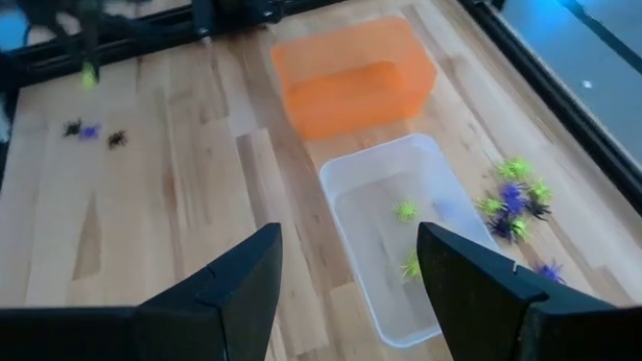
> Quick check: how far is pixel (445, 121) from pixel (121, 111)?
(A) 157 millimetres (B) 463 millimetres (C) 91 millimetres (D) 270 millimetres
B
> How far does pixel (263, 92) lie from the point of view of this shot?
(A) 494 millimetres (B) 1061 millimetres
A
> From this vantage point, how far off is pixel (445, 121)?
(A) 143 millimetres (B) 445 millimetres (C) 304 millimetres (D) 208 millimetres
B
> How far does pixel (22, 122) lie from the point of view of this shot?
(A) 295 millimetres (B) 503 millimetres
B
